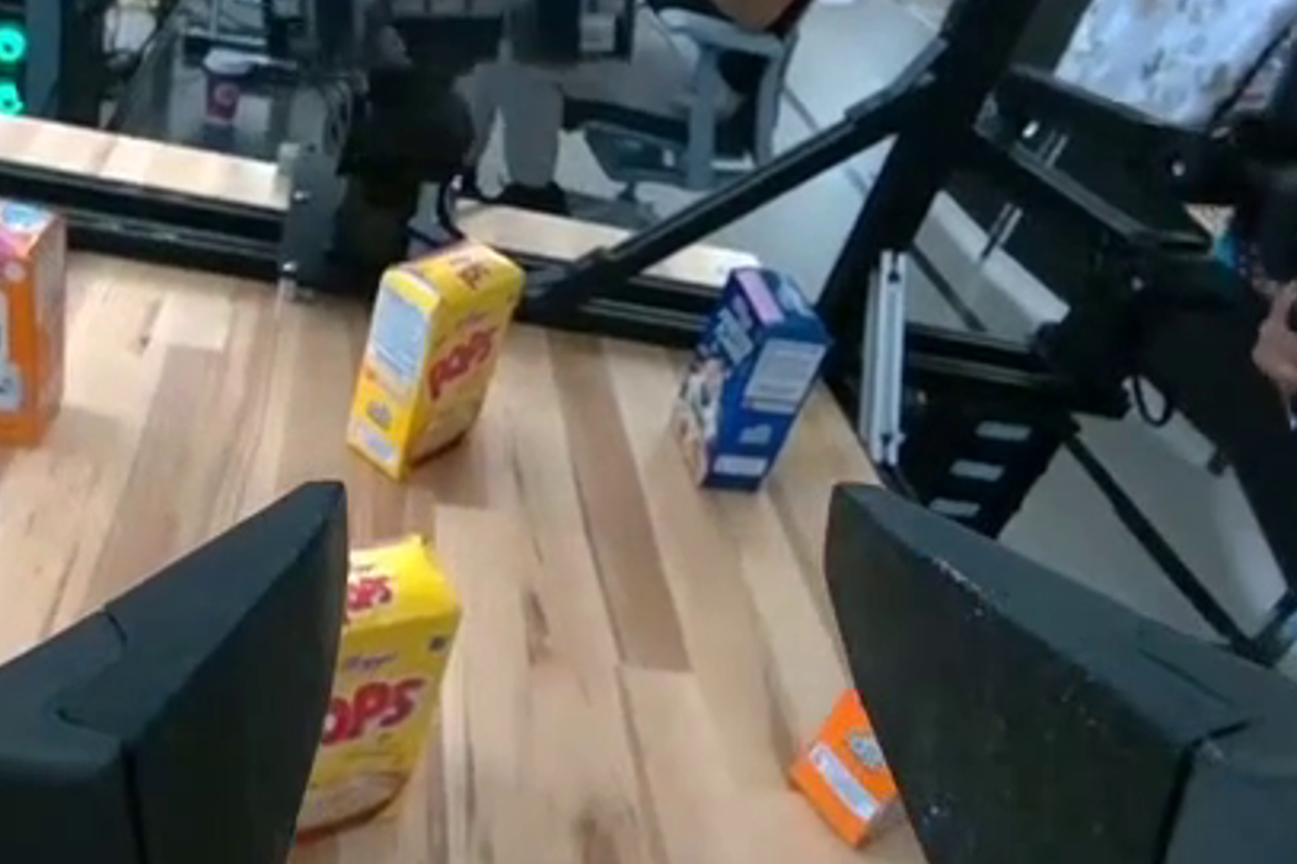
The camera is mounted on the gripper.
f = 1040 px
Question: A hand reaching in from which edge of the photo is less likely to knock the yellow cereal box seen at 447,301, left or right?
Answer: right

Question: Turning the picture 90 degrees anticlockwise into portrait, which half would hold the yellow cereal box seen at 447,301, the top or bottom?
Answer: bottom

